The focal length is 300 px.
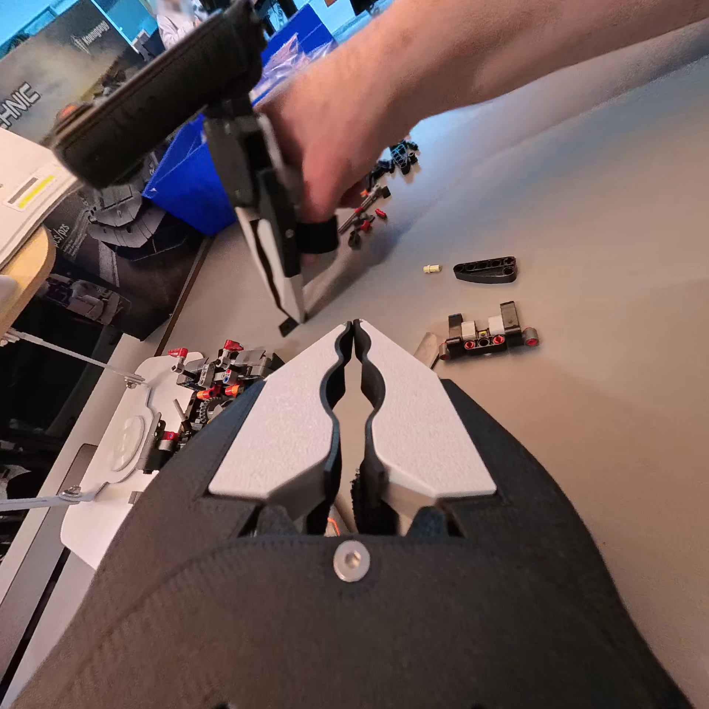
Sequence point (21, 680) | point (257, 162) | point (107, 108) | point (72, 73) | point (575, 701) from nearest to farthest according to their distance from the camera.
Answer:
point (575, 701) → point (107, 108) → point (257, 162) → point (21, 680) → point (72, 73)

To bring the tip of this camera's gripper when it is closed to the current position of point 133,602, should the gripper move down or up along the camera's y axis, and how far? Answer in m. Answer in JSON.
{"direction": "down", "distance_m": 0.055}

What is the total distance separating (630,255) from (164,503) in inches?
9.25

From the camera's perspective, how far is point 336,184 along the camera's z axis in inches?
7.66

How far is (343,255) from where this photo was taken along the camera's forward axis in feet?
0.978

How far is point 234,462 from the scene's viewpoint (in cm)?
6.9

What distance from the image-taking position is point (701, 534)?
0.112 metres

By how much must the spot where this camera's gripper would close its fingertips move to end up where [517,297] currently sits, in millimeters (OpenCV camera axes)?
(103, -21, 36)

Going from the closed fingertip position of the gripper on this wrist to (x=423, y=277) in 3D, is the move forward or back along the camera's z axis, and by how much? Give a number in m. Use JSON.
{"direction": "forward", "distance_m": 0.082}

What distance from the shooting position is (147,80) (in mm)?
142

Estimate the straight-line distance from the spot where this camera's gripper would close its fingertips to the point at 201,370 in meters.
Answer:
0.198

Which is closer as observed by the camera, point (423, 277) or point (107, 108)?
point (107, 108)

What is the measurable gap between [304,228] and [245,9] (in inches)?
4.25

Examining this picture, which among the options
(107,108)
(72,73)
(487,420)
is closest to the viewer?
(487,420)

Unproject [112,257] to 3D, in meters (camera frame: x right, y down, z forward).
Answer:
(-0.322, -0.130, 0.396)

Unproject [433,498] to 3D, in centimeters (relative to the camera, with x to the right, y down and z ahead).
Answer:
(1.7, 3.0, 6.3)

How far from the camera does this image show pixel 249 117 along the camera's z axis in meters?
0.164

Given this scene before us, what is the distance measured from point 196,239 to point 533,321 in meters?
0.535

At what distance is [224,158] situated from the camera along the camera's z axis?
0.638 feet

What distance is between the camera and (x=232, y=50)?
6.06 inches

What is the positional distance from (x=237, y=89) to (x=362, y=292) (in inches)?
5.99

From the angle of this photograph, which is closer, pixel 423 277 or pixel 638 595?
pixel 638 595

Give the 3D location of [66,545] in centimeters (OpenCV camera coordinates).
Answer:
(-31.4, 20.8, 32.4)

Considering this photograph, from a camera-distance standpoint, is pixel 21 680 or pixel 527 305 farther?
pixel 21 680

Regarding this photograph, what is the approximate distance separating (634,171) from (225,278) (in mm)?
419

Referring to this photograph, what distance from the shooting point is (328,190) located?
7.67 inches

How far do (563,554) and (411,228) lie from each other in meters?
0.257
